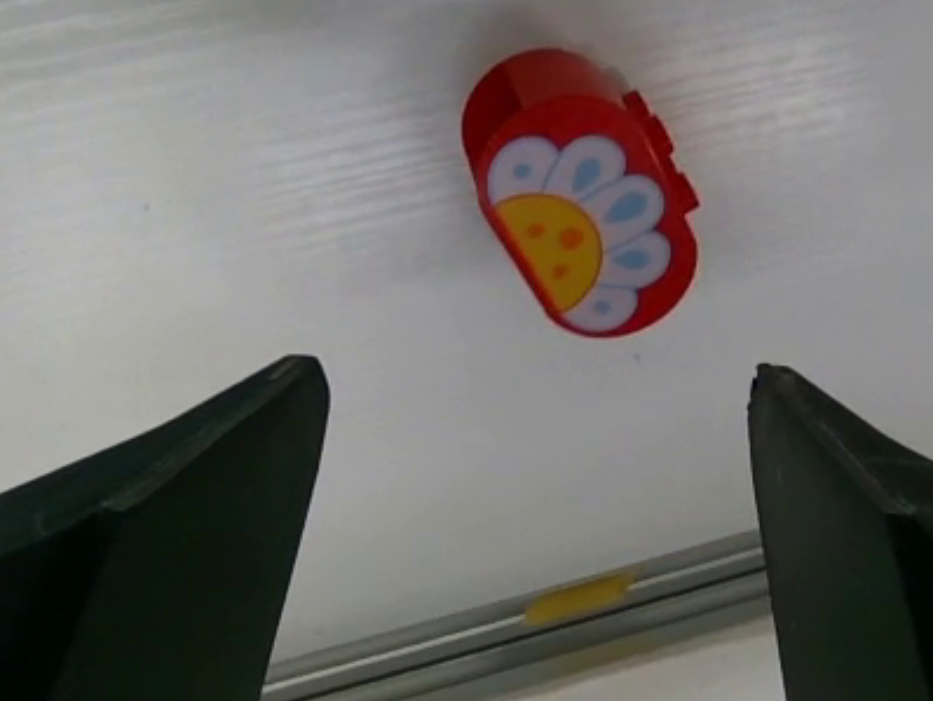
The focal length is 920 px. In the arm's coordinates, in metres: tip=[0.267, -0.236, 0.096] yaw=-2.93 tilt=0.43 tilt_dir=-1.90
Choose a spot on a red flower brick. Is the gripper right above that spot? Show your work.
Red flower brick: at (582, 193)
Going straight down, the gripper lands at: (459, 175)
Gap right in the picture: about 0.022 m
Gap up in the picture: about 0.008 m
Picture right, in the arm's axes = (cos(yaw), sin(yaw)) = (cos(-2.93), sin(-2.93)) = (-0.978, -0.210)
Picture up, in the arm's axes = (-sin(yaw), cos(yaw)) = (0.210, -0.978)
Move = gap right * picture right + gap up * picture up = 0.022 * (-0.978, -0.210) + 0.008 * (0.210, -0.978) = (-0.020, -0.012) m
Goal = tip + move = (0.267, -0.236) + (-0.020, -0.012) = (0.247, -0.248) m
Length of the move = sqrt((-0.020)^2 + (-0.012)^2) = 0.023 m
Lined up (within 0.02 m)? 0.023 >= 0.02, so no
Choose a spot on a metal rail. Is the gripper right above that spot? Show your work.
Metal rail: at (727, 584)
Going straight down, the gripper lands at: (459, 175)
Gap right in the picture: about 0.085 m
Gap up in the picture: about -0.165 m
Picture right, in the arm's axes = (cos(yaw), sin(yaw)) = (cos(-2.93), sin(-2.93)) = (-0.978, -0.210)
Picture up, in the arm's axes = (-sin(yaw), cos(yaw)) = (0.210, -0.978)
Move = gap right * picture right + gap up * picture up = 0.085 * (-0.978, -0.210) + (-0.165) * (0.210, -0.978) = (-0.118, 0.144) m
Goal = tip + move = (0.267, -0.236) + (-0.118, 0.144) = (0.149, -0.092) m
Length of the move = sqrt((-0.118)^2 + 0.144^2) = 0.186 m
Lined up (within 0.02 m)? 0.186 >= 0.02, so no
